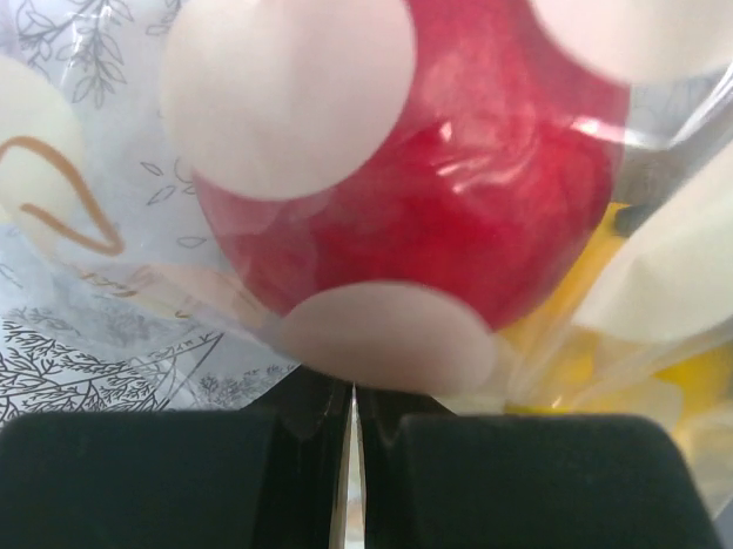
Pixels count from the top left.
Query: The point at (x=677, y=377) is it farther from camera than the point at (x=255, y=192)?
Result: Yes
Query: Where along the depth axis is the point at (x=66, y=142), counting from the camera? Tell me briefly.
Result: 9.9 centimeters or so.
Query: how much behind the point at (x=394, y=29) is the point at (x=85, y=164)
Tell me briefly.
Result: 3.3 centimeters behind.
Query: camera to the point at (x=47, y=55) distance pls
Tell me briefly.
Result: Around 9.2 centimeters.
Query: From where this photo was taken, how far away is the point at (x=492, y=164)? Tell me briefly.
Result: That's 7.6 centimeters.
